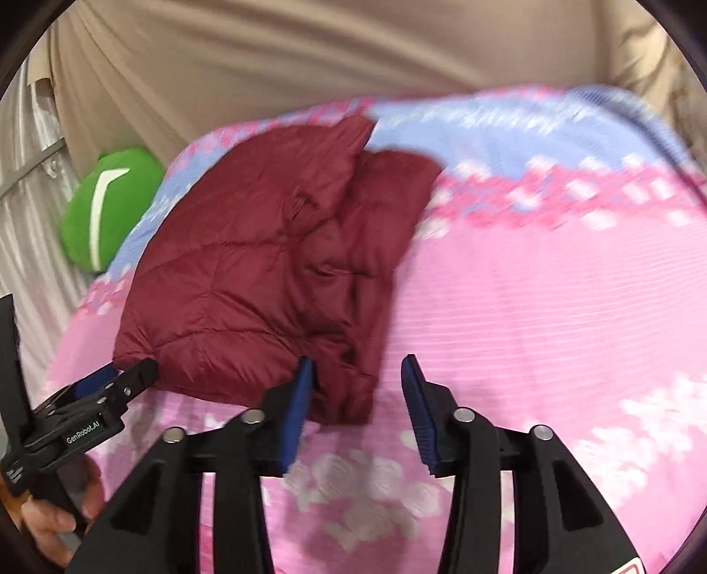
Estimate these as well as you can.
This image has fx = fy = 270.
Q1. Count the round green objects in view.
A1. One

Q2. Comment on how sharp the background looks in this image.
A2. The background is blurry and out of focus.

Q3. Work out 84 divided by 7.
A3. 12

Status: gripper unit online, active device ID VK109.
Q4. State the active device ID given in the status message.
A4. VK109

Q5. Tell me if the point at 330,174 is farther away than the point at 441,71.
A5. no

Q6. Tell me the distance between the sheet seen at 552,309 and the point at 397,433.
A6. About 5.3 inches.

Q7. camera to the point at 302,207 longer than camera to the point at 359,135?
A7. no

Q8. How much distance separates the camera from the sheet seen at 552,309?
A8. I'd estimate 6.1 inches.

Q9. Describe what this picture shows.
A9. A folded dark red quilted jacket lies on a pink and blue floral-patterned cloth, with black gripper jaws in the foreground and a round green object at the left.

